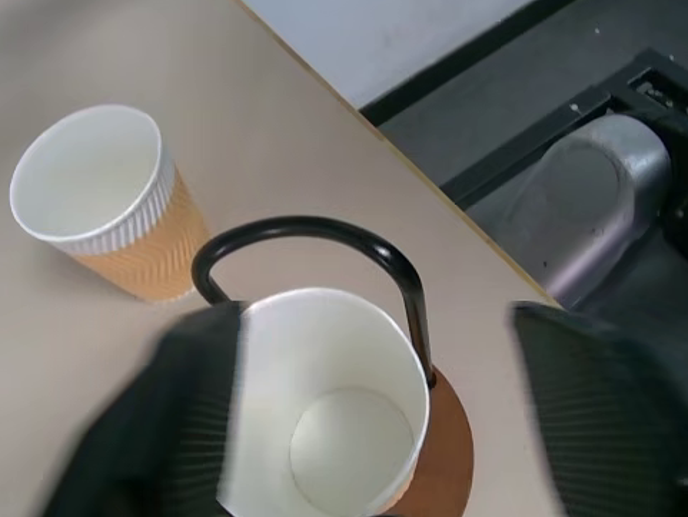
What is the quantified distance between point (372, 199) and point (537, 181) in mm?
185

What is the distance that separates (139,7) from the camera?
408mm

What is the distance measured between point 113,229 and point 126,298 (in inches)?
3.15

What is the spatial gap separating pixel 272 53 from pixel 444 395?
24.1cm

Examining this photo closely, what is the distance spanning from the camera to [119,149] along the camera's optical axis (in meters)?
0.25

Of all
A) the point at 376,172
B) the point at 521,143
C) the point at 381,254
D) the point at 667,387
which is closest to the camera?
the point at 667,387

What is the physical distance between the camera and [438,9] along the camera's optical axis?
3.481 feet

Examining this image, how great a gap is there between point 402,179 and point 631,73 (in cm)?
86.2

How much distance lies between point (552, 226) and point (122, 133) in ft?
1.01

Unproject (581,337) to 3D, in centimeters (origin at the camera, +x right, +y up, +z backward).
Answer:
(3.5, -1.2, -8.5)

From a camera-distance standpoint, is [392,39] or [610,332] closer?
[610,332]

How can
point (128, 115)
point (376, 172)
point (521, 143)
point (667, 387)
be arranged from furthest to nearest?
point (521, 143)
point (376, 172)
point (128, 115)
point (667, 387)

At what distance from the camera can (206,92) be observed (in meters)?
0.36

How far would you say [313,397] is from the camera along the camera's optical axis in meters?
0.25

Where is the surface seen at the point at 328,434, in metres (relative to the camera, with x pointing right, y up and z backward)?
(-0.007, -0.077, -0.244)

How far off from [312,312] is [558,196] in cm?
29.2

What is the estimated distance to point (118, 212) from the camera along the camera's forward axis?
0.25 metres

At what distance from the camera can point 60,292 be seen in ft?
1.00

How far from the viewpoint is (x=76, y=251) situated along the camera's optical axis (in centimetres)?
23.1

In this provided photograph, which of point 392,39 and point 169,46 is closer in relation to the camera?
point 169,46

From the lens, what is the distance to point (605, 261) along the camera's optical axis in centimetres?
42.4

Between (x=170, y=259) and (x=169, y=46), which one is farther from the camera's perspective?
(x=169, y=46)

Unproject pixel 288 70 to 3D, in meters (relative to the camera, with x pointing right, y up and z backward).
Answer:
(-0.035, 0.117, -0.353)
